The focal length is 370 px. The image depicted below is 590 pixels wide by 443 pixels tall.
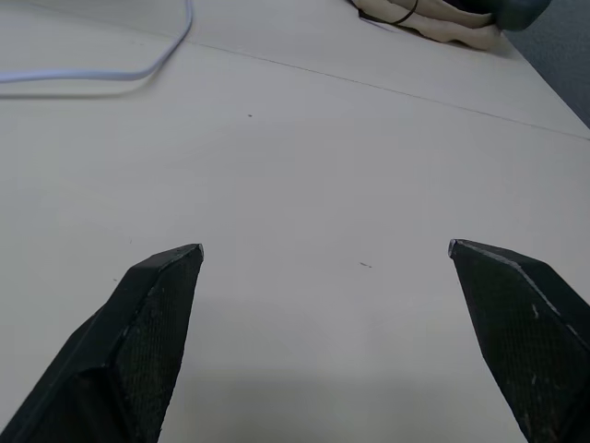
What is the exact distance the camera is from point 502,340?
7.8cm

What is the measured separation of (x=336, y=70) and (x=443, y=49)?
205mm

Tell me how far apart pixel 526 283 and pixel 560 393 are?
19 mm

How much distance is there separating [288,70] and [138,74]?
0.408ft

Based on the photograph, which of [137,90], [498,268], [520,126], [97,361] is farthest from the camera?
[520,126]

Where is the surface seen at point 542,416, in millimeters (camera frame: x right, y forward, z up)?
(46, 66, -36)

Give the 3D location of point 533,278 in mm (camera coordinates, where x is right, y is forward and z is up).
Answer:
(48, 71, -11)

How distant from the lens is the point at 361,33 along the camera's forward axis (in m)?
0.414

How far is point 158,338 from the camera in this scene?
71mm

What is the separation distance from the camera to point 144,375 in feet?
0.216

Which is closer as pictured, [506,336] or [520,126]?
[506,336]

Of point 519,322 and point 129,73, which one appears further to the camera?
point 129,73

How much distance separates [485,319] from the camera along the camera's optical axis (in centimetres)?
8.5

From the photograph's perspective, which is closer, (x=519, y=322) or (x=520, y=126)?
(x=519, y=322)

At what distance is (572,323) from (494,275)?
0.070 feet

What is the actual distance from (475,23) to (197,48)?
369 mm

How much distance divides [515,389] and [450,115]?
31.0 cm

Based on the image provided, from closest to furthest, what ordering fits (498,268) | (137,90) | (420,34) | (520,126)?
(498,268), (137,90), (520,126), (420,34)

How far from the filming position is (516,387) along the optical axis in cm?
7.3

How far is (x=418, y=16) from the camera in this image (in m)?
0.449

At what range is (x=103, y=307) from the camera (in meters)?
0.065

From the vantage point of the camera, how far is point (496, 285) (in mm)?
81

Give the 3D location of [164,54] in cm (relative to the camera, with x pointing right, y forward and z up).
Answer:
(-9.3, 26.8, 12.3)
